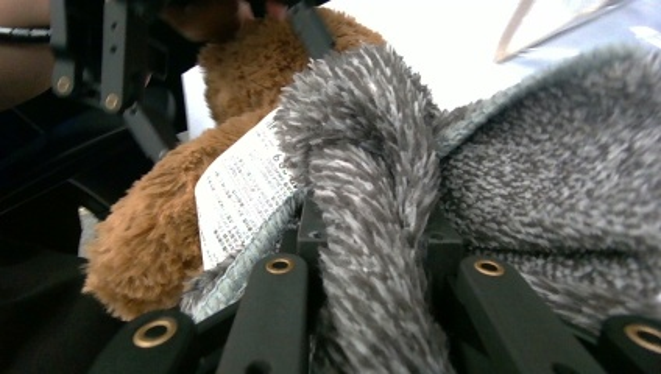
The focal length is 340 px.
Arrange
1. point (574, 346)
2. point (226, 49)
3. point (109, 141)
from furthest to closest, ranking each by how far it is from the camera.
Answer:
point (109, 141)
point (226, 49)
point (574, 346)

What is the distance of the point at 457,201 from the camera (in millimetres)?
101

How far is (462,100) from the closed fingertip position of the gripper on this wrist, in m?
0.21

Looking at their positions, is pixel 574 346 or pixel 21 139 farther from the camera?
pixel 21 139

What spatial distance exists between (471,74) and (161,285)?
0.949 ft

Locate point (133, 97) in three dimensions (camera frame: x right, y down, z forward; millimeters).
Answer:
(-94, -44, 162)

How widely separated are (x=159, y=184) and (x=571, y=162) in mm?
155

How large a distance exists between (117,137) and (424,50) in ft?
1.13

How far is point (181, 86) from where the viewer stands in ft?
1.55

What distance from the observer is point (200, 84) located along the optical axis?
43.7 centimetres

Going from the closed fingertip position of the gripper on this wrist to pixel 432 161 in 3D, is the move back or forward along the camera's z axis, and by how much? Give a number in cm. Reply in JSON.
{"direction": "back", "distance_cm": 2.8}

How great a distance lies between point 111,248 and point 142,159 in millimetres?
332

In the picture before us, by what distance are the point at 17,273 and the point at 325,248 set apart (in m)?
0.34

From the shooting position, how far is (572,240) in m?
0.09

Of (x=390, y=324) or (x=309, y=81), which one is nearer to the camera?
(x=390, y=324)

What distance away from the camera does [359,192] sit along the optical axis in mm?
81

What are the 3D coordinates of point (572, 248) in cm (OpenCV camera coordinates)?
(6.4, 1.6, 8.8)

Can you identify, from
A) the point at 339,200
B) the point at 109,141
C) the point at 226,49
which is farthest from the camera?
the point at 109,141

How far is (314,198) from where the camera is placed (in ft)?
0.30

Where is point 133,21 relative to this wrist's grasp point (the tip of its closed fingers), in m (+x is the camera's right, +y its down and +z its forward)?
(-0.099, -0.085, 0.042)

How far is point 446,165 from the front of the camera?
0.340 feet

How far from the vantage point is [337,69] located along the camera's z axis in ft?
0.31

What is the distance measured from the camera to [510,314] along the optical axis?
2.27 inches

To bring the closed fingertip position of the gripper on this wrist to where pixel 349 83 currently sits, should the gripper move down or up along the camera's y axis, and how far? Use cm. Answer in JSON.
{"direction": "up", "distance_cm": 3.6}

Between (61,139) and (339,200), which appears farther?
(61,139)

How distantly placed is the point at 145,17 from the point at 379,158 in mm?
140

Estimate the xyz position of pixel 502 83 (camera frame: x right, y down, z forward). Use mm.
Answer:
(145, -87, 281)
